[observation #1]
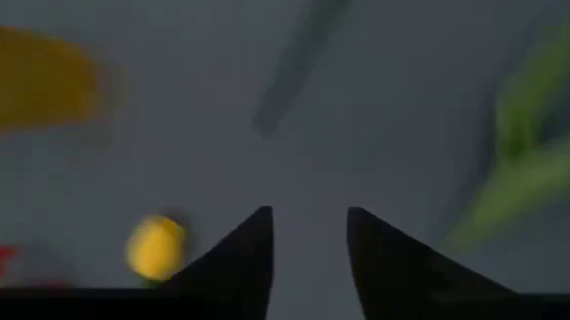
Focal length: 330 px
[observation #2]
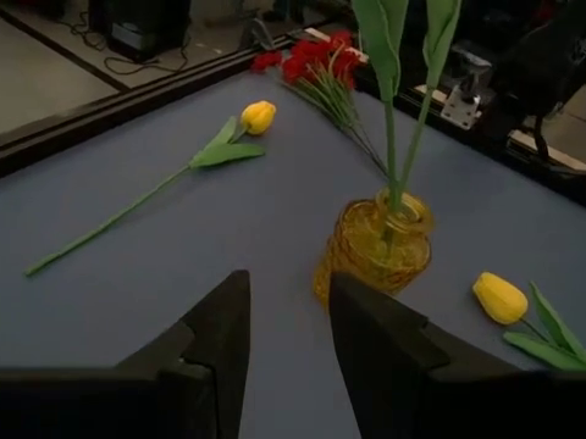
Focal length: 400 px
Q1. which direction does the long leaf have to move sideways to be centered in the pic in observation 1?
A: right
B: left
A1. B

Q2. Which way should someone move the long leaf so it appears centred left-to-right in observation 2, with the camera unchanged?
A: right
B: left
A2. B

